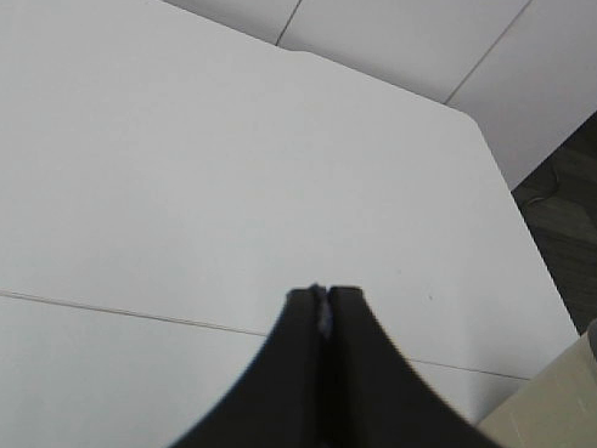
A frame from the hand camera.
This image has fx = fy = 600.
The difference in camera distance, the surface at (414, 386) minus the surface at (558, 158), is -305.5 centimetres.
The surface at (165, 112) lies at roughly 79.1 centimetres from the camera.
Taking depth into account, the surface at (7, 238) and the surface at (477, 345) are 56.0 centimetres apart.
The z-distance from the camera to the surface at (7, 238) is 57.7 centimetres.
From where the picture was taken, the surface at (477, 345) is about 78.4 centimetres away.
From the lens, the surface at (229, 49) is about 96.3 centimetres away.
